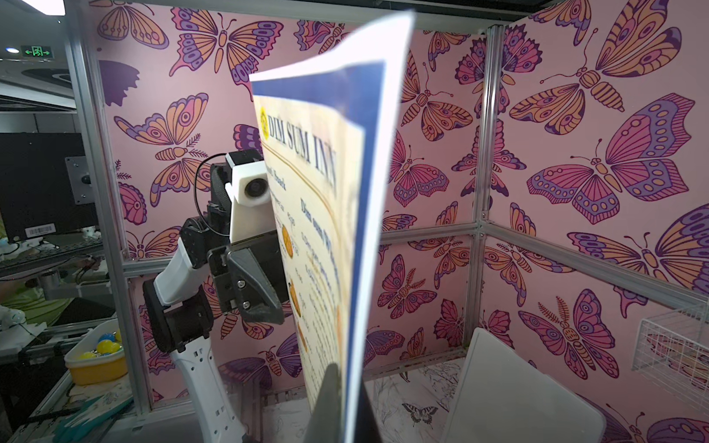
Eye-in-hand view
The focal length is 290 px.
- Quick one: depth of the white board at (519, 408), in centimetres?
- 52.9 cm
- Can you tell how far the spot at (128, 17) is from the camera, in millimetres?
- 600 mm
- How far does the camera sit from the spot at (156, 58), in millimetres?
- 633 mm
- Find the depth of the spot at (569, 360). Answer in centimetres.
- 76.8 cm
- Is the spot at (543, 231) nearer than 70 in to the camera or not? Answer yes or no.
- yes
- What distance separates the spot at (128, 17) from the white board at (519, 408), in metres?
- 1.053 m
